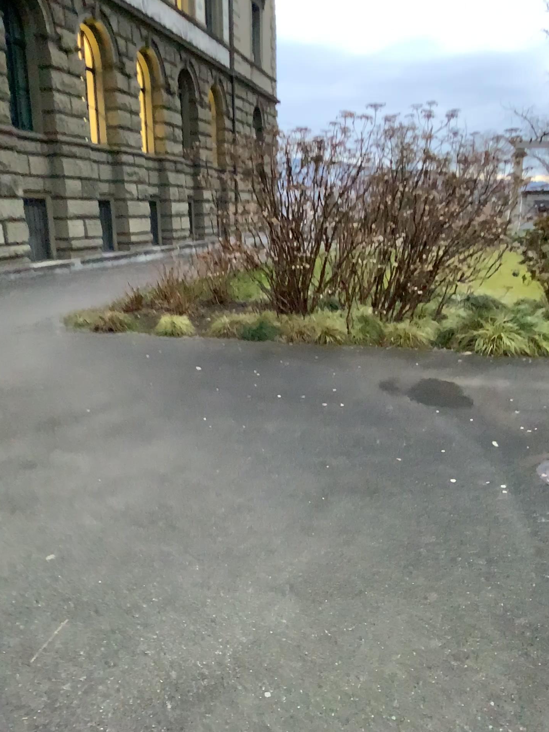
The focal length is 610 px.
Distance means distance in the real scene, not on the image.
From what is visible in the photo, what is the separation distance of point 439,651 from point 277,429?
2.32 meters

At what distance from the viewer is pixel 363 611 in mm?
2413

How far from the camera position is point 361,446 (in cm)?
411

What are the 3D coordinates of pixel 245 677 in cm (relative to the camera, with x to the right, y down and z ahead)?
(-10, 104, 206)

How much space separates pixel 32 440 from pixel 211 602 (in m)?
2.14

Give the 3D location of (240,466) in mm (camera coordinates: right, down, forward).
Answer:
(-211, 622, 3762)

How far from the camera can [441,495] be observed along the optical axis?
3411 mm

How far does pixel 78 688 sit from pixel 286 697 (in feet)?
2.20

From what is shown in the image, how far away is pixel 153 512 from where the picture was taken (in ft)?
10.3

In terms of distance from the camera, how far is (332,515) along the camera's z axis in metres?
3.18

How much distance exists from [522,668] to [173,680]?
1193mm

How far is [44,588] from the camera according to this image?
8.22ft

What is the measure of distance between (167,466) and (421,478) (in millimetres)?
1523

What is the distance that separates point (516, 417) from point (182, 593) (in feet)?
10.2

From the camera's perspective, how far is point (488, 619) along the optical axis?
2371 mm

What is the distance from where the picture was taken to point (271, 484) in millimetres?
3540

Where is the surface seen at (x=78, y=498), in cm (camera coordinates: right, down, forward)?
(-104, 71, 327)

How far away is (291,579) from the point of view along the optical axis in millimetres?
2614
